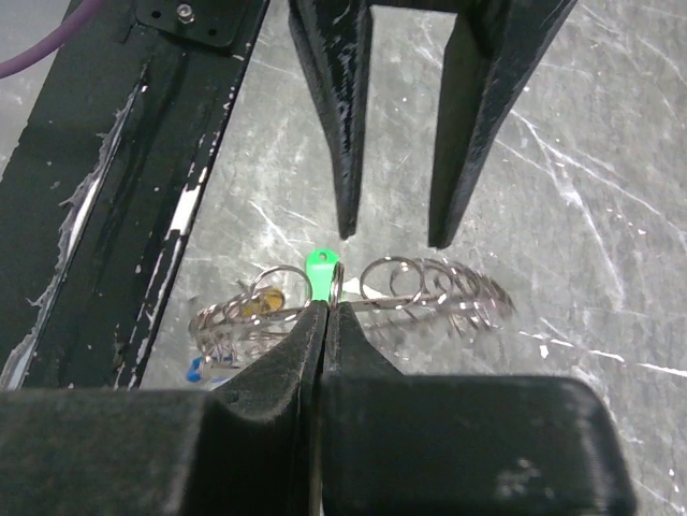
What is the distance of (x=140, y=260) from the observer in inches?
11.65

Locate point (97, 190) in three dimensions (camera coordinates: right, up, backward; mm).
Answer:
(-158, 43, -298)

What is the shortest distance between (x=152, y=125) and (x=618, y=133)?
0.357 meters

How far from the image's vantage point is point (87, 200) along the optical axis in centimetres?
29.6

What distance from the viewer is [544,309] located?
13.02 inches

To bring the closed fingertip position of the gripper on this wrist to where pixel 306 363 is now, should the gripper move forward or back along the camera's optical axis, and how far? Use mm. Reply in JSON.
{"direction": "back", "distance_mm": 56}

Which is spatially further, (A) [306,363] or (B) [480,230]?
(B) [480,230]

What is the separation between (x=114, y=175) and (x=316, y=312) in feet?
0.755

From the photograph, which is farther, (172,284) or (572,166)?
(572,166)

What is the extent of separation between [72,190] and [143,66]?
99 millimetres

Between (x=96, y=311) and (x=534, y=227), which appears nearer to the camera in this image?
(x=96, y=311)

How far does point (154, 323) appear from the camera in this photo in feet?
0.953

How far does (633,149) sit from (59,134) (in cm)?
42.5

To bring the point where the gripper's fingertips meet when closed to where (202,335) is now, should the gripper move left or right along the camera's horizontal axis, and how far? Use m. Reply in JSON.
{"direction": "left", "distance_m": 0.084}

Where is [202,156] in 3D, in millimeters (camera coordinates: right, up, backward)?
(-96, 69, -317)

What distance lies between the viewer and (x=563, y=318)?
0.331 meters

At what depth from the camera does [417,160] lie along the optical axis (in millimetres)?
340

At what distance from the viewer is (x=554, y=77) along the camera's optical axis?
0.374 m

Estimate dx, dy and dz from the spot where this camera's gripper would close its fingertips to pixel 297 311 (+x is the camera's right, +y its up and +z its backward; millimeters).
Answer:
(-26, -17, -157)

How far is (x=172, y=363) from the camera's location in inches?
11.30

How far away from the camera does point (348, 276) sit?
0.315 meters

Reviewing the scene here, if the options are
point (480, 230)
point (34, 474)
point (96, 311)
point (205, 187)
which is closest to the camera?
point (34, 474)

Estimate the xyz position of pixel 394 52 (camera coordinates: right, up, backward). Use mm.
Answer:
(39, 159, -357)

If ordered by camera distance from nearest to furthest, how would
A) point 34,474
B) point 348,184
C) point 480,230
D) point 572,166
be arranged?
1. point 34,474
2. point 348,184
3. point 480,230
4. point 572,166

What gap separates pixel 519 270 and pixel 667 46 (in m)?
0.258

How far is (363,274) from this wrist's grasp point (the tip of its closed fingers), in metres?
0.168
